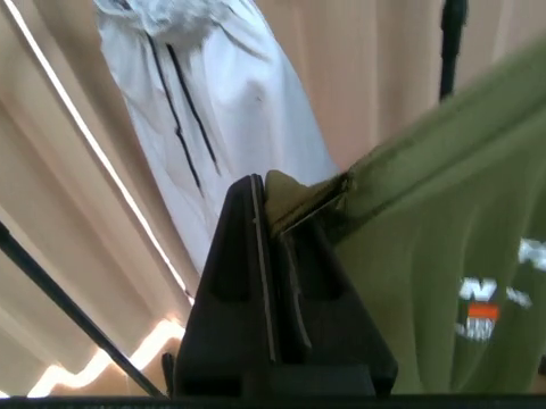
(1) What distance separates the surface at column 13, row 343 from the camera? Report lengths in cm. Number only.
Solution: 98.5
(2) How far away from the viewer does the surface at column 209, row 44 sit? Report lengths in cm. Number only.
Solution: 32.0
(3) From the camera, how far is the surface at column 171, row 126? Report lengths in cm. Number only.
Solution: 49.0
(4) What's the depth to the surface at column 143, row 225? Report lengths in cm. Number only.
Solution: 86.1
